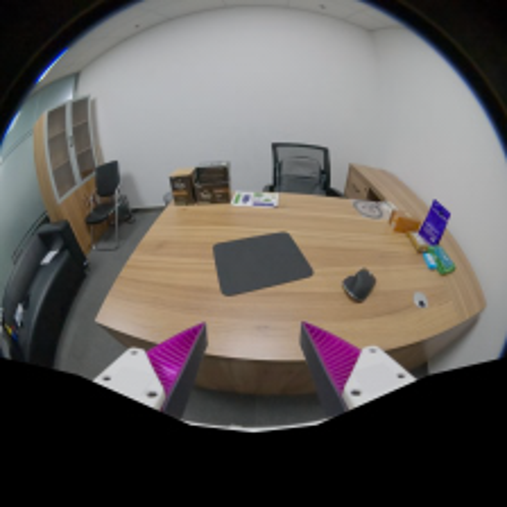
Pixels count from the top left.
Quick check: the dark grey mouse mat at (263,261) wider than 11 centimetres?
yes
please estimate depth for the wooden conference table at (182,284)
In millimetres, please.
508 millimetres
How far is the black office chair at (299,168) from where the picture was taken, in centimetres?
118.7 centimetres
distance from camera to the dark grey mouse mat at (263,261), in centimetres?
57.1 centimetres
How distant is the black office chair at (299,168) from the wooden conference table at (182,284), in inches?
41.4 inches
